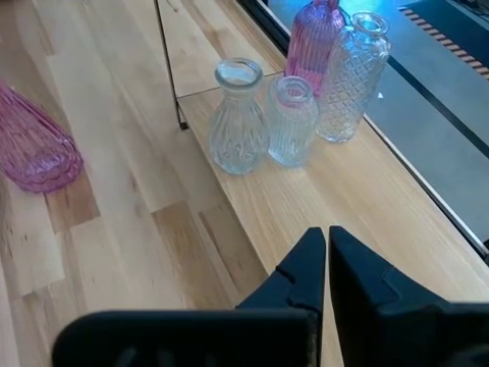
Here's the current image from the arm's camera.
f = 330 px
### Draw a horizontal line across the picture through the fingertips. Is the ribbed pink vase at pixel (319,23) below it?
no

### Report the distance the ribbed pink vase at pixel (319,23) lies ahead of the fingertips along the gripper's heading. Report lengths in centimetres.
28.2 centimetres

